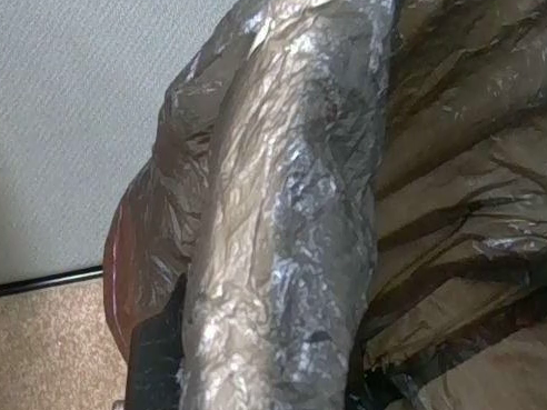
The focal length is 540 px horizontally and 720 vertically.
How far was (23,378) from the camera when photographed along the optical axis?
0.537 metres

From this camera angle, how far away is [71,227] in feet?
1.867

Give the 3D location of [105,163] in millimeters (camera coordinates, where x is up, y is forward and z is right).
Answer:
(32, 543, -172)

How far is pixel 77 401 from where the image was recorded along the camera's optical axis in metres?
0.527

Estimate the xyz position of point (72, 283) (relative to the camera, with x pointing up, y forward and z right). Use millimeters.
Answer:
(-71, 624, -241)

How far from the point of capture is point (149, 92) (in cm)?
51.6

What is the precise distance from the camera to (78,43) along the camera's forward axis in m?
0.476

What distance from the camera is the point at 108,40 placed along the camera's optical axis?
0.480 meters

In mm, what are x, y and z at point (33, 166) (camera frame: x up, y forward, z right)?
(31, 526, -243)

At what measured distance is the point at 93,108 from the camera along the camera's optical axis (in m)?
0.510

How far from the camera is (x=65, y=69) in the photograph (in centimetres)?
48.4

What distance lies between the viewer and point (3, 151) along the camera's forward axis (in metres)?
0.510
